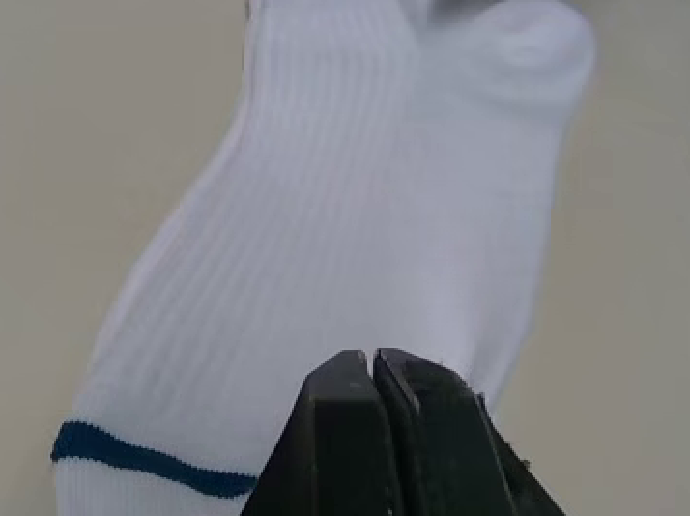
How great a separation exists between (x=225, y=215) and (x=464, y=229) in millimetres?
58

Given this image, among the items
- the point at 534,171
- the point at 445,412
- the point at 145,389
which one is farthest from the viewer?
the point at 534,171

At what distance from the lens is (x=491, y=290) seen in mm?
175

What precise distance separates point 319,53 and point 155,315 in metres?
0.105

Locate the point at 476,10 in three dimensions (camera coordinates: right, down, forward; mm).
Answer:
(41, -77, 245)

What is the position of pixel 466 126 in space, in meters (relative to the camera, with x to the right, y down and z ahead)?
(0.033, -0.036, 0.212)

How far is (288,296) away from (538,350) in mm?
55

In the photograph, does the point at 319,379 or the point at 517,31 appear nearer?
the point at 319,379

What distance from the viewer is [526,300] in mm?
174

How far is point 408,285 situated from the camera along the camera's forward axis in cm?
17.5

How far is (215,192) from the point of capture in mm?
190

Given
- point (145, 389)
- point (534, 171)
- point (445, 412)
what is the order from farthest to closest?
point (534, 171) → point (145, 389) → point (445, 412)

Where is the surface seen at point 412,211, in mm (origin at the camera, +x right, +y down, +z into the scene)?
(16, -11, 190)

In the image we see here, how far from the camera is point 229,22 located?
0.821 ft

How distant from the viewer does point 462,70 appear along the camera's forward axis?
0.745 feet

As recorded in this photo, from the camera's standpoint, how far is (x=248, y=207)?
186 millimetres

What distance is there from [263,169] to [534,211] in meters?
0.069

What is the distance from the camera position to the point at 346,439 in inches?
2.71

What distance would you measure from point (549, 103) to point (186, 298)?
12.1cm

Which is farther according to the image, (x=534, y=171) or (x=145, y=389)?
(x=534, y=171)

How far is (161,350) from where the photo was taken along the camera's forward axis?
152 millimetres
